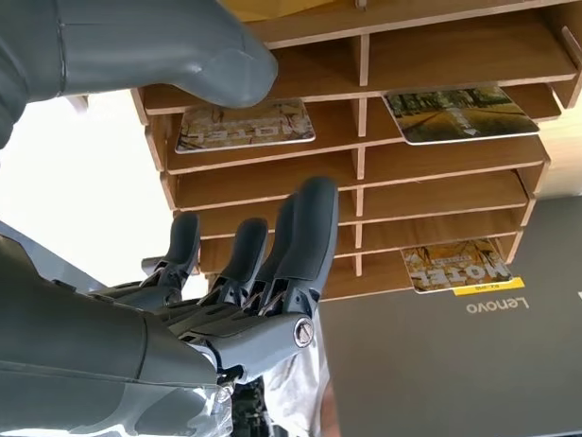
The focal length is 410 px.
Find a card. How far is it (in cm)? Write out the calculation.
Location: (473, 113)
Edge pixels: (395, 119), (523, 111)
Apparent size = sqrt((523 - 395)**2 + (119 - 111)**2) = 128 px
Physical size ~ 5.2 cm
Depth = focal length * physical size / apparent size = 410 * 5.2 / 128 = 16.7 cm
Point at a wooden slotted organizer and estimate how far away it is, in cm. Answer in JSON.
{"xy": [429, 194], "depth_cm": 22.9}
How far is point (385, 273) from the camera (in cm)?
26.0
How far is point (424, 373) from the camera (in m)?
0.36
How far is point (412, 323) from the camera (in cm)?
39.3
